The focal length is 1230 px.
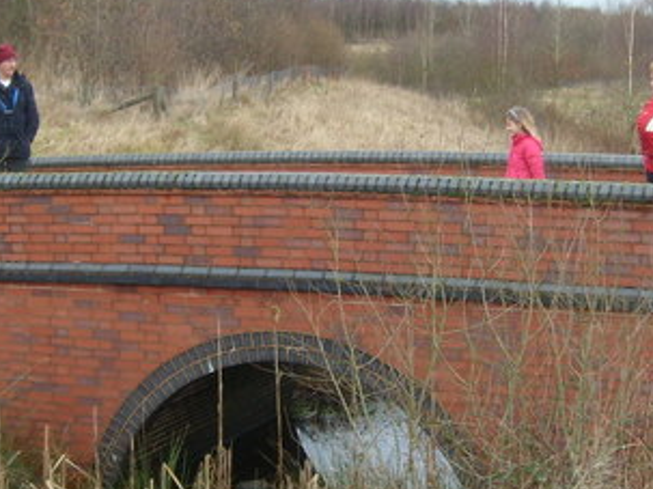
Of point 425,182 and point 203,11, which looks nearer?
point 425,182

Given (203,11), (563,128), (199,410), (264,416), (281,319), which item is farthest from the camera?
(203,11)

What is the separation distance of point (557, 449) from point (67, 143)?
11.2m

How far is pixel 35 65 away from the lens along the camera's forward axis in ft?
64.5

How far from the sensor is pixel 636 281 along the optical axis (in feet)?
20.5

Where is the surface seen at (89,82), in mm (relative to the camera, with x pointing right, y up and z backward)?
(-3753, 2553, -19496)

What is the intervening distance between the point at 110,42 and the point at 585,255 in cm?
1470

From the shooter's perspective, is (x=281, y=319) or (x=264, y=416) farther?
(x=264, y=416)

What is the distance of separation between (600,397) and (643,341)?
1.51 ft

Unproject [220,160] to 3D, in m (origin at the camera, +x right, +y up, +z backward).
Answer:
(-0.89, 0.71, -10.41)

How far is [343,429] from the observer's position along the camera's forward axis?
7908mm

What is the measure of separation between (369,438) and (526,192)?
5.22 ft

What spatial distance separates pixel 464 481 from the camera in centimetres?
539

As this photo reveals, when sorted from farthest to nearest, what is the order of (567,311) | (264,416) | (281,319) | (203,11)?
(203,11) → (264,416) → (281,319) → (567,311)

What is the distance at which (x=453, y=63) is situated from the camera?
25084 millimetres

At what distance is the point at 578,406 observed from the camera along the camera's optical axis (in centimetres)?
512

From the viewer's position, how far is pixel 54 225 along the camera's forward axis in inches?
302

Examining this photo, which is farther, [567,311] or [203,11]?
[203,11]

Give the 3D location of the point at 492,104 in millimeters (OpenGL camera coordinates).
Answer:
(2727, 2298, -20338)

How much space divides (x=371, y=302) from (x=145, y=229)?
5.88 ft

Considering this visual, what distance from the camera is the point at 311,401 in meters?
9.70

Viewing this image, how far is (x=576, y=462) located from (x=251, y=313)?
2.77 meters

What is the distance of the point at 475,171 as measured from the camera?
30.6 feet
